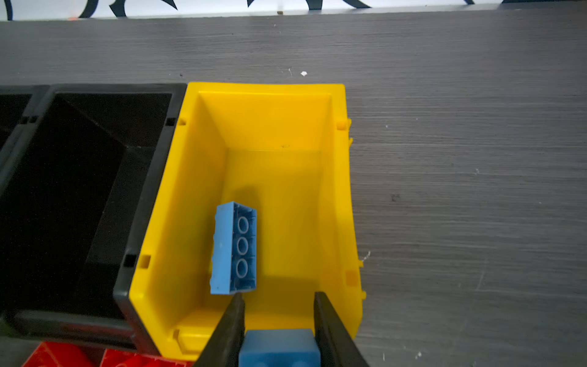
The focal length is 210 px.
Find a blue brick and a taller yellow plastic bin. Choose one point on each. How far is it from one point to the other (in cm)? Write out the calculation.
Blue brick: pixel (233, 278), depth ≈ 15.0 cm
Taller yellow plastic bin: pixel (261, 143), depth ≈ 20.6 cm
Offset in the image plane ≈ 10.3 cm
Depth offset = 20.6 - 15.0 = 5.6 cm
Distance = √(offset in the image plane² + depth offset²) = √(10.3² + 5.6²) = 11.7 cm
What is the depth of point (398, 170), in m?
0.21
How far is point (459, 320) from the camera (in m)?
0.16
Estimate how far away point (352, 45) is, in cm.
28.3
